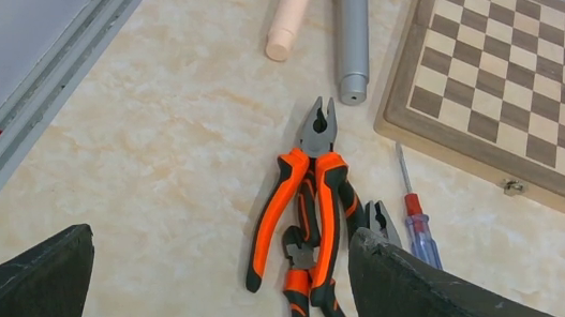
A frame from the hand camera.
(1) Say whether the arm needs to shift left or right to align with the orange-handled pliers located at [311, 157].
Solution: Hmm, right.
(2) Along the direction of approach, how far does the orange-handled pliers located at [311, 157] lie ahead of the tips?
Solution: Roughly 198 millimetres ahead of the tips.
